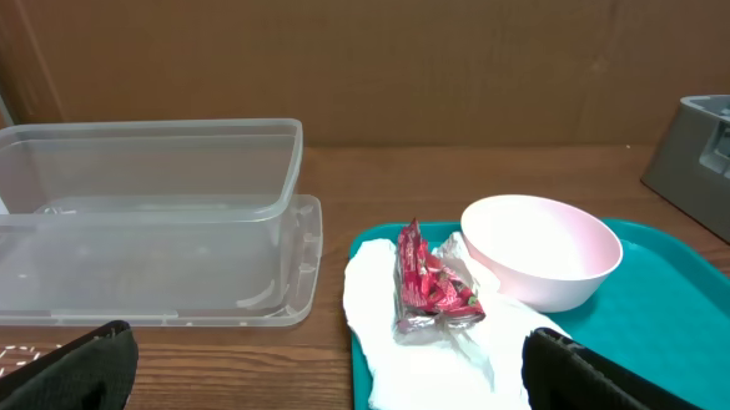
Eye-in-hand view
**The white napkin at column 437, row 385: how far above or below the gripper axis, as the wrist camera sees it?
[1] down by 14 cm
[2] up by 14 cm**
[1]

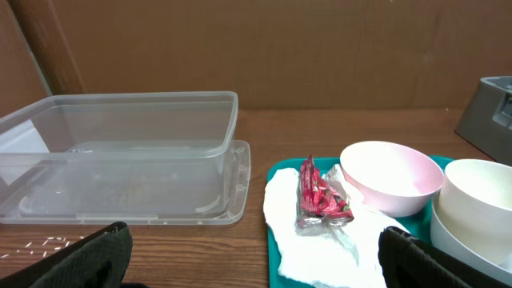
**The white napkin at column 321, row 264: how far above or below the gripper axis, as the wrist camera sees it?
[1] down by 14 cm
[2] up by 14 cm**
[1]

